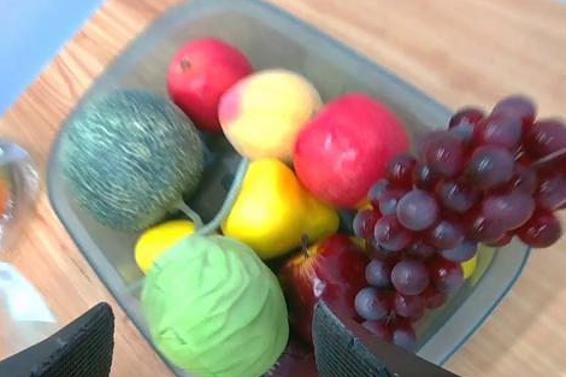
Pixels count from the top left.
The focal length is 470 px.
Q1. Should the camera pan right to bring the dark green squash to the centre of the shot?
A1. No.

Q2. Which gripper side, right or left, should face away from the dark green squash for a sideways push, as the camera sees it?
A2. Right.

